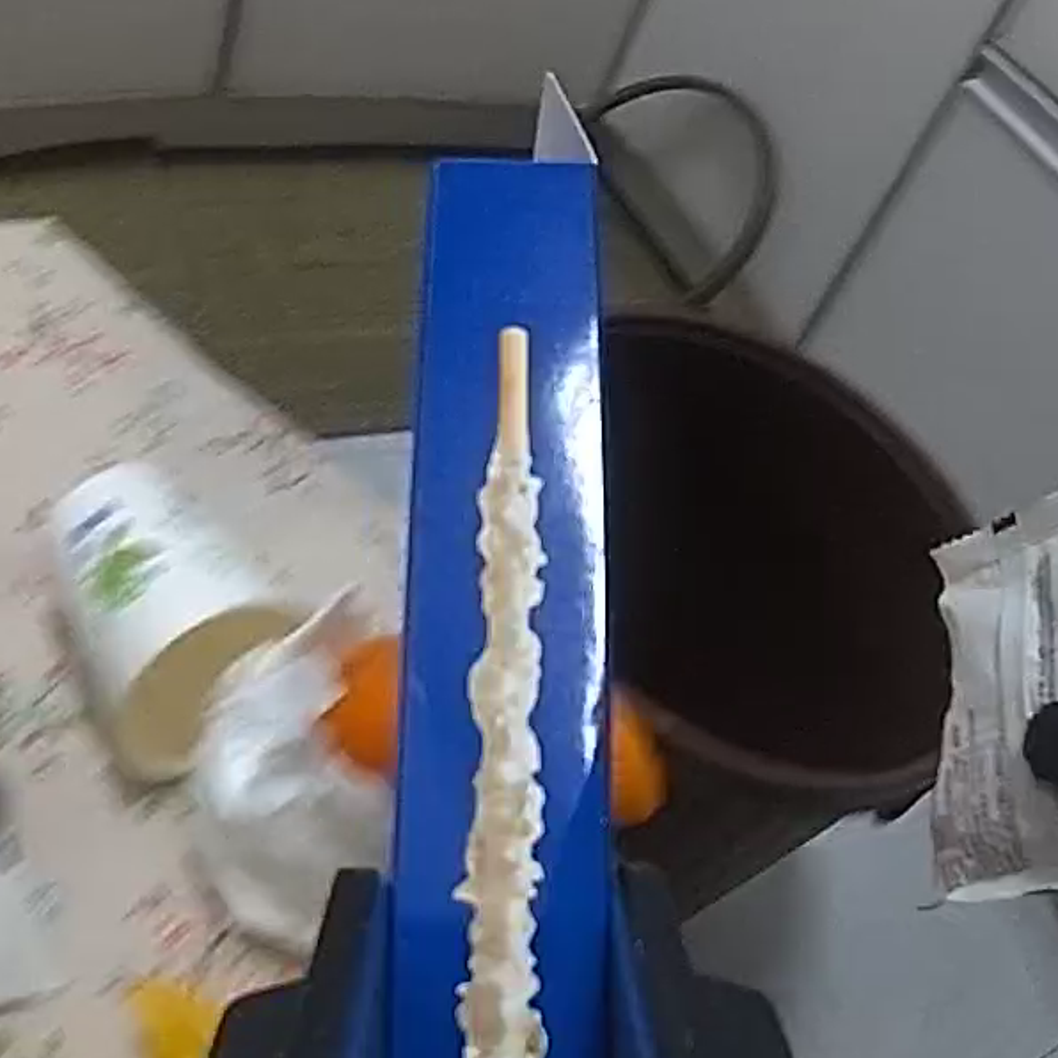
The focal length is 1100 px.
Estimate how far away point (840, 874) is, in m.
0.71
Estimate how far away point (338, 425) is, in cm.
80.2
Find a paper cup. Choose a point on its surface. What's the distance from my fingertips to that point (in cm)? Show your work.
Where the fingertips would meet: at (491, 915), depth ≈ 13.1 cm
Paper cup: at (169, 606), depth ≈ 29.6 cm
Ahead = object depth - fingertip depth = 29.6 - 13.1 = 16.5 cm
Right of the fingertips ≈ -9.0 cm
Down from the fingertips ≈ -4.2 cm
Distance = √(ahead² + right² + down²) = √(16.5² + (-9.0)² + (-4.2)²) = 19.3 cm
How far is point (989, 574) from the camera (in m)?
0.25
